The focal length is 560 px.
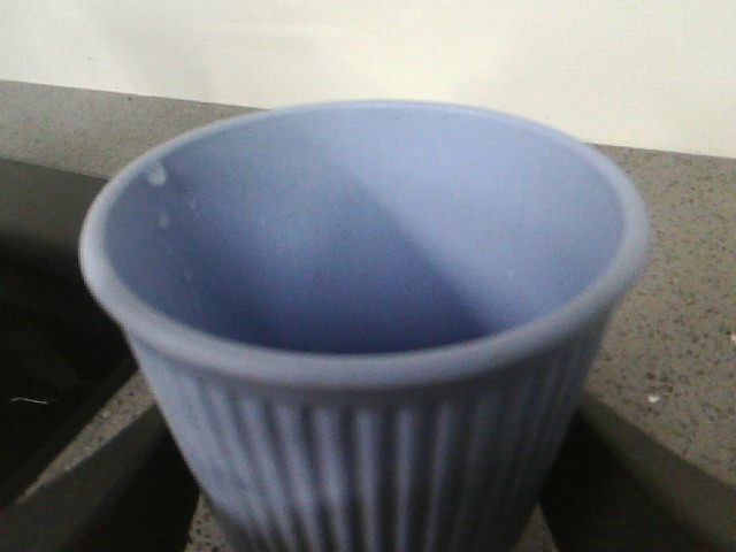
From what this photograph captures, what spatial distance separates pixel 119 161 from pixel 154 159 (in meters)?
0.303

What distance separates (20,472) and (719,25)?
1.073ft

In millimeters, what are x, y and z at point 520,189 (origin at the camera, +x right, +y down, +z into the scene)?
(27, -14, 103)

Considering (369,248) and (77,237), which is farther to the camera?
(77,237)

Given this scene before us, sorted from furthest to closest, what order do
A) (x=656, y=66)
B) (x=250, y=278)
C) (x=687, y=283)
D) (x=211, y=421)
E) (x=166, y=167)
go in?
(x=656, y=66)
(x=687, y=283)
(x=250, y=278)
(x=166, y=167)
(x=211, y=421)

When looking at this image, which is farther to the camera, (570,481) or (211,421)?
(570,481)

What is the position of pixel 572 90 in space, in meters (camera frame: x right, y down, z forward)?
(0.104, -0.090, 0.294)

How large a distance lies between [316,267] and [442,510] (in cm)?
6.6

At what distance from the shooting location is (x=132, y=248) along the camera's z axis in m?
0.084

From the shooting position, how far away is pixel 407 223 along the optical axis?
12.1cm

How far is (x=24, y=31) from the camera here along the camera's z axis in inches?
17.87

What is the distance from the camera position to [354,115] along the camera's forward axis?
113 mm

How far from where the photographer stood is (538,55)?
0.952ft

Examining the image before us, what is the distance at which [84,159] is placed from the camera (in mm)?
372

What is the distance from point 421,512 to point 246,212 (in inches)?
2.58

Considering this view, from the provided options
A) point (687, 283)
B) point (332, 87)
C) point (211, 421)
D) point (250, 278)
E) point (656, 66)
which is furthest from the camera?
point (332, 87)

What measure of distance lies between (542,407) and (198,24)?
1.237 ft

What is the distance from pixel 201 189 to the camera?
0.333 feet

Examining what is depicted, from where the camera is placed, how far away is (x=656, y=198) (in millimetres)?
261

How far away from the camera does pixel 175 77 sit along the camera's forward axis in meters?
0.412

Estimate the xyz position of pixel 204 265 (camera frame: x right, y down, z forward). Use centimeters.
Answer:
(-3.1, 0.0, 10.5)

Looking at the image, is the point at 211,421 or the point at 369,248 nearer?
the point at 211,421

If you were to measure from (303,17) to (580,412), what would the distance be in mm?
304
